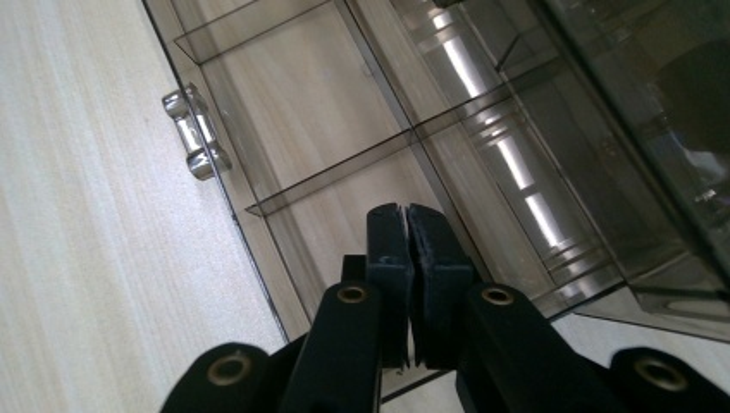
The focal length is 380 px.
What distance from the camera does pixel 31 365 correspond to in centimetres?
14.0

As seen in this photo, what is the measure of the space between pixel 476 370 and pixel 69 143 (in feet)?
0.577

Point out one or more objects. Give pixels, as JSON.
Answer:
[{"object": "small metal handle", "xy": [197, 131]}]

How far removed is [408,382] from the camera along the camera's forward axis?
5.34 inches

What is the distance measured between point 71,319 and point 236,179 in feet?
0.270

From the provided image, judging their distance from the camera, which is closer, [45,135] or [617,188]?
[617,188]

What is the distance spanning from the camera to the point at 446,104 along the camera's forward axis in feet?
0.495

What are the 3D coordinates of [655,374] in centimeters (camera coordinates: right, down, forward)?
(4.2, 2.4, 5.4)

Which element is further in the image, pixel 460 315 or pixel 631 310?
pixel 631 310

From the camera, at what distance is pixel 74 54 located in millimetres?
161

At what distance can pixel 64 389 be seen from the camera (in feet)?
0.455

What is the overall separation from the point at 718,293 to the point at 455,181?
0.084 m

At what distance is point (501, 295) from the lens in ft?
0.228

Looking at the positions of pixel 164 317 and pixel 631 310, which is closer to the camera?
pixel 631 310

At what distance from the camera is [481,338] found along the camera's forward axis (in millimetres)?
62

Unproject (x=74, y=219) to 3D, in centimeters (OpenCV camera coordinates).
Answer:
(-11.6, 0.5, 14.9)

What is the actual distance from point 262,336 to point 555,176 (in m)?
0.128

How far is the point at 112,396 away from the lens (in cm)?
13.8
